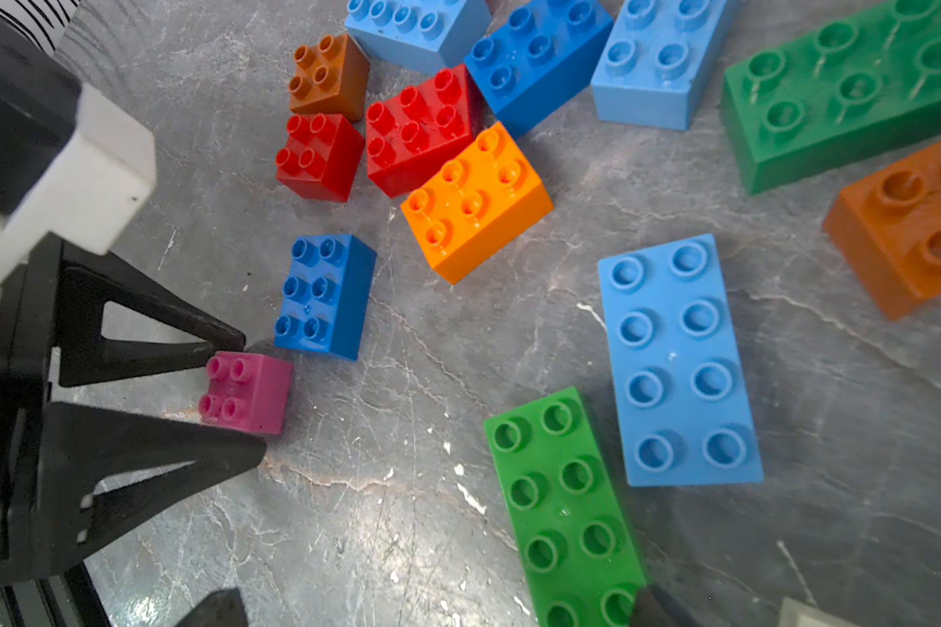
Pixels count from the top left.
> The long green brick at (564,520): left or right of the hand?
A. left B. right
B. right
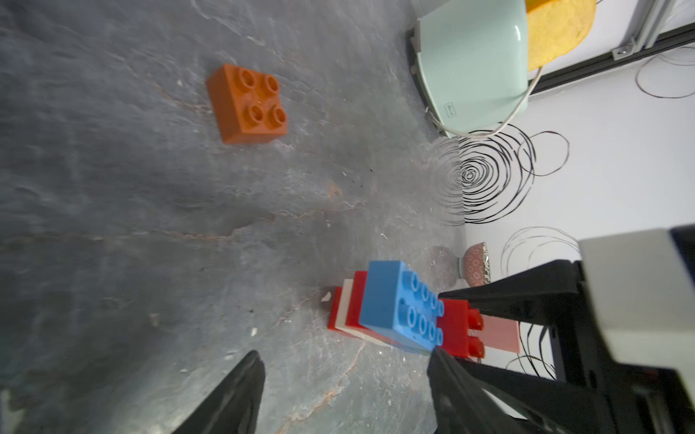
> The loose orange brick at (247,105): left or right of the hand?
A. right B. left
B. left
